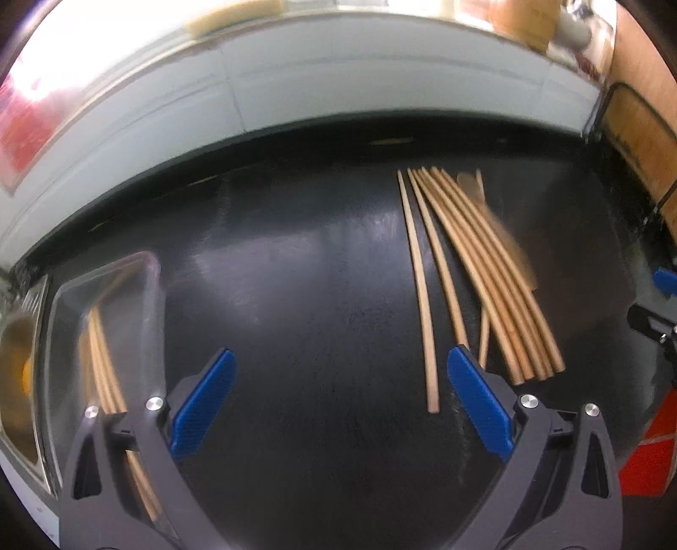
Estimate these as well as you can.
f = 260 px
(1) Depth reading at pixel (404,250)?
[a] 229 mm
[b] 118 mm
Solution: [a]
(2) Find the distance between pixel (279,251) and the camera.
[a] 58 mm
[b] 29 mm
[c] 234 mm
[d] 116 mm
Solution: [c]
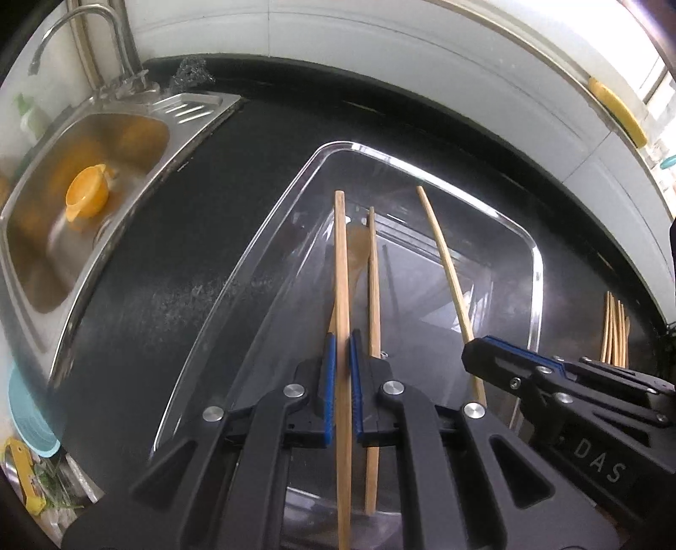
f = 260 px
(3) Depth reading at pixel (371,243)?
[a] 65 mm
[b] 114 mm
[c] 37 mm
[d] 198 mm
Solution: [d]
(4) Find the distance between pixel (242,111) and the camera.
[a] 136 mm
[b] 261 mm
Solution: [b]
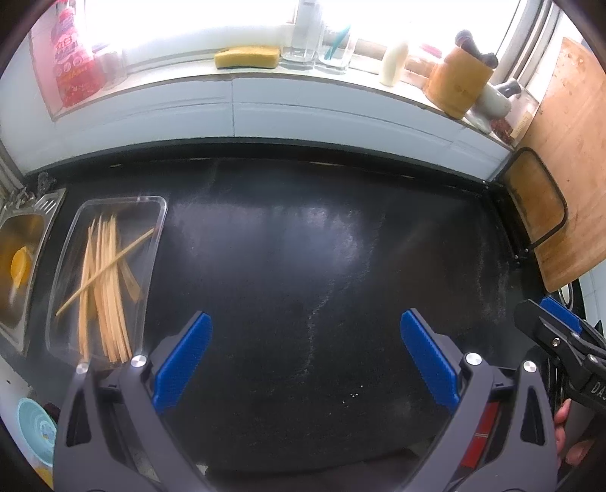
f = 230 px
(5) Depth reading at pixel (343,211)?
[a] 398 mm
[b] 810 mm
[c] 96 mm
[d] 195 mm
Solution: [a]
(6) Find the distance between pixel (352,250) and the camera.
[a] 166 mm
[b] 246 mm
[c] 365 mm
[d] 112 mm
Solution: [c]
